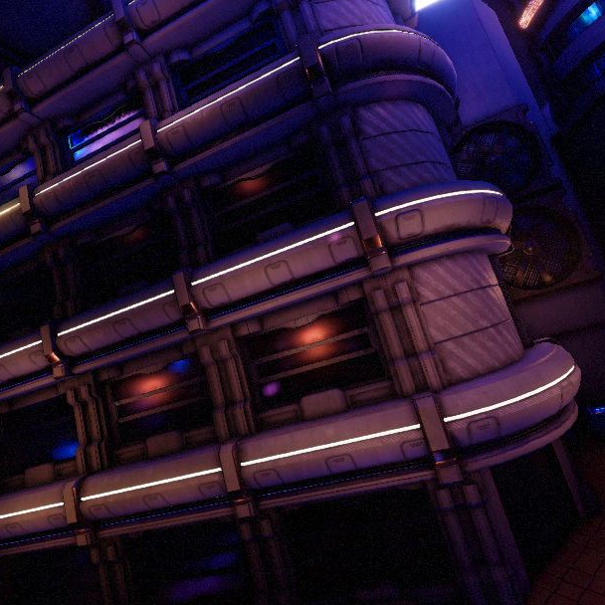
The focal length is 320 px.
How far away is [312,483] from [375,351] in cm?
352

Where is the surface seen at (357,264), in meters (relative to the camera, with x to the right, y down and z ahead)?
(1.36, -0.93, 7.76)

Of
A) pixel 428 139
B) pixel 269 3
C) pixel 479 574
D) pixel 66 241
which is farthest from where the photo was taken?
pixel 66 241

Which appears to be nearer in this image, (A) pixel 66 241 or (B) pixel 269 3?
(B) pixel 269 3

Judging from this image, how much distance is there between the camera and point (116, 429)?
401 inches

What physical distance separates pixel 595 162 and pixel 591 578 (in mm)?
16029

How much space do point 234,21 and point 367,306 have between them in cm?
1004

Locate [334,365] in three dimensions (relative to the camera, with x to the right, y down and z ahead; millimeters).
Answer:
(883, 1701, 8532)

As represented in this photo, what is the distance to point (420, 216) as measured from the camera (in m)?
7.18

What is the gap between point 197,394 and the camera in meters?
9.61

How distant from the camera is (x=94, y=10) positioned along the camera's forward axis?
1229 cm

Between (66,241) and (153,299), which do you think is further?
(66,241)

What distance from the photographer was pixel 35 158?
38.8 ft

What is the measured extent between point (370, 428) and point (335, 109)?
26.7 feet

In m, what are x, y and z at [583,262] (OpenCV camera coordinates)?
(11.57, -1.65, 12.89)

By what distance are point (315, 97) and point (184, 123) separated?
3770 millimetres

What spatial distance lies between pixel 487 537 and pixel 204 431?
7.32 metres

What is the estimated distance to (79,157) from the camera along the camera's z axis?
11.8 meters

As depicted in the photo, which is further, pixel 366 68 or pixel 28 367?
pixel 28 367

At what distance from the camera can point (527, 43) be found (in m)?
21.7

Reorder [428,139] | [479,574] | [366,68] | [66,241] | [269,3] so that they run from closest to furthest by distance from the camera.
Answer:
[479,574] → [366,68] → [428,139] → [269,3] → [66,241]

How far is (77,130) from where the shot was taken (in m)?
11.9

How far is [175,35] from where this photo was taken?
1013 centimetres
